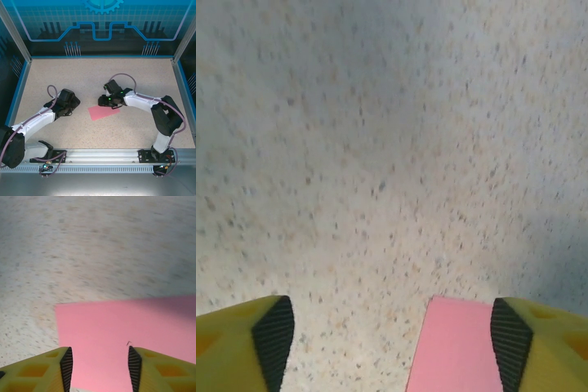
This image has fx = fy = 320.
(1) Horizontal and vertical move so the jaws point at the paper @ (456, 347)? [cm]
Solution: Right 4.5 centimeters; down 11.6 centimeters.
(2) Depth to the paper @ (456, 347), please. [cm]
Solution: 21.4 centimeters.
